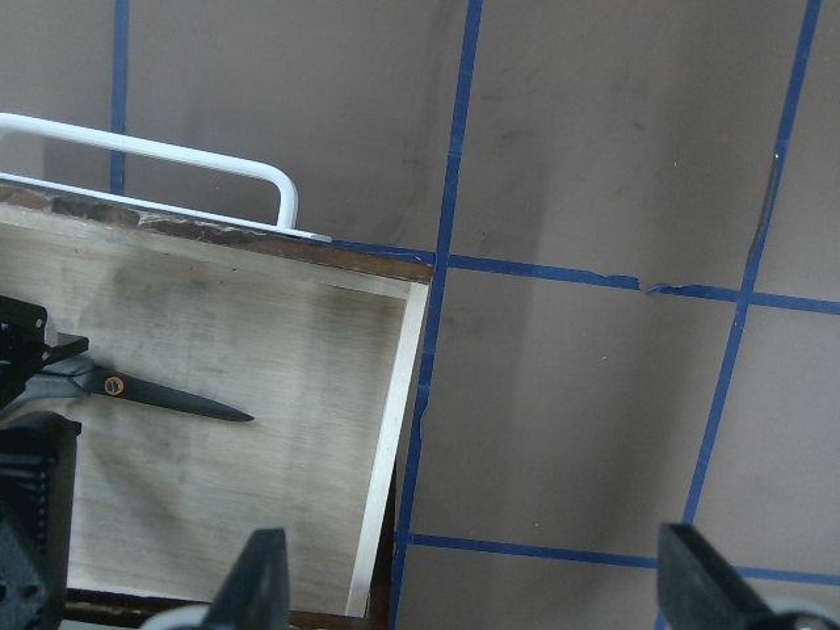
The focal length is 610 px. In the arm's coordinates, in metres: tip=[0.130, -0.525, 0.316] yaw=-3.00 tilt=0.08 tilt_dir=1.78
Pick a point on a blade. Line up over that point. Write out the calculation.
Blade: pixel (103, 381)
Going straight down, the gripper lands at: (436, 320)
Error right in the image ≈ -0.194 m
Error up in the image ≈ -0.008 m
Image right, in the arm's axes = (cos(yaw), sin(yaw)) = (cos(-3.00), sin(-3.00)) = (-0.990, -0.141)
Image up, in the arm's axes = (-sin(yaw), cos(yaw)) = (0.141, -0.990)
Move = error right * image right + error up * image up = -0.194 * (-0.990, -0.141) + (-0.008) * (0.141, -0.990) = (0.191, 0.035) m
Goal = tip + move = (0.130, -0.525) + (0.191, 0.035) = (0.321, -0.490) m
Length of the move = sqrt(0.191^2 + 0.035^2) = 0.194 m
Lined up already (within 0.02 m)? 0.194 >= 0.02, so no
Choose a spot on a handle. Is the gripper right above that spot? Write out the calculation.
Handle: pixel (19, 124)
Going straight down, the gripper lands at: (436, 320)
Error right in the image ≈ -0.214 m
Error up in the image ≈ 0.131 m
Image right, in the arm's axes = (cos(yaw), sin(yaw)) = (cos(-3.00), sin(-3.00)) = (-0.990, -0.141)
Image up, in the arm's axes = (-sin(yaw), cos(yaw)) = (0.141, -0.990)
Move = error right * image right + error up * image up = -0.214 * (-0.990, -0.141) + 0.131 * (0.141, -0.990) = (0.230, -0.100) m
Goal = tip + move = (0.130, -0.525) + (0.230, -0.100) = (0.360, -0.625) m
Length of the move = sqrt(0.230^2 + (-0.100)^2) = 0.251 m
Lined up (within 0.02 m)? 0.251 >= 0.02, so no
